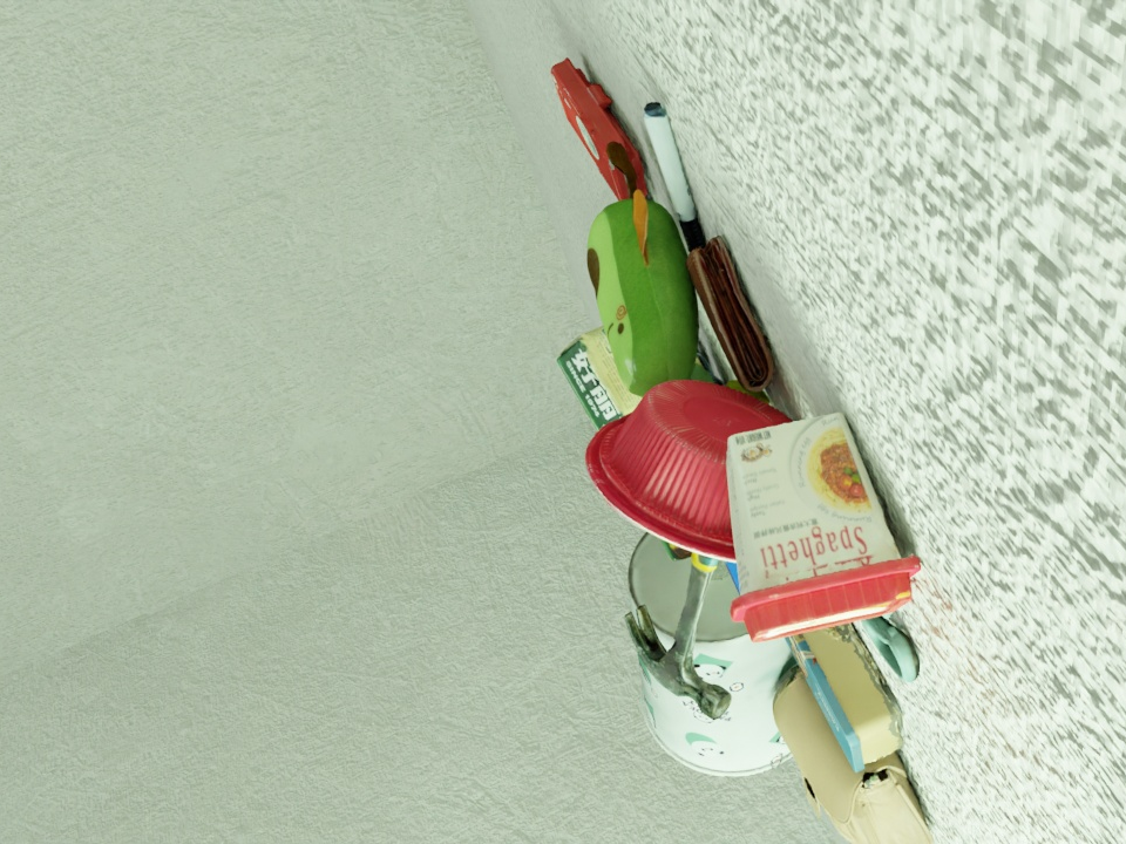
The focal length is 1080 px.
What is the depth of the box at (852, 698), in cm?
100.4
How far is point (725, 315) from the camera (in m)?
0.833
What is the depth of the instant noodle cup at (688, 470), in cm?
81.2
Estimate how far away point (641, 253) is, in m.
0.896
